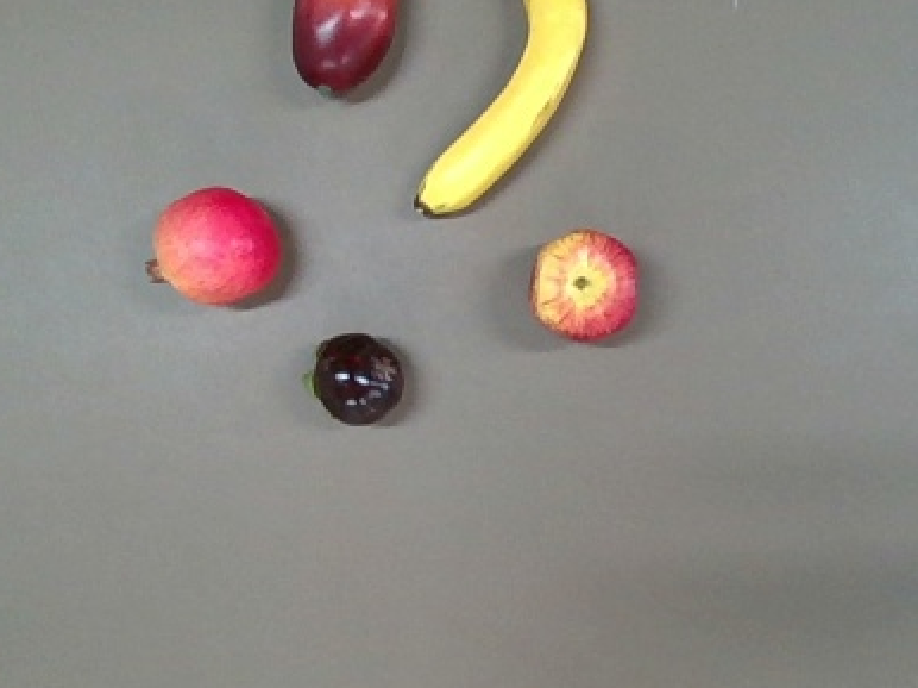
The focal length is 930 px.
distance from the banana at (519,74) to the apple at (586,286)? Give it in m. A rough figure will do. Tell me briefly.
Straight-line distance, the banana at (519,74) to the apple at (586,286): 0.15 m.
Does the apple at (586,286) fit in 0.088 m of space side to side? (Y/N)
Y.
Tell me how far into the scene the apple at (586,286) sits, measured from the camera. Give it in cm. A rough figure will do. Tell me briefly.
The apple at (586,286) is at a depth of 57 cm.
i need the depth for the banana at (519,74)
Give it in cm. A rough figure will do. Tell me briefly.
The distance from the camera to the banana at (519,74) is 59 cm.
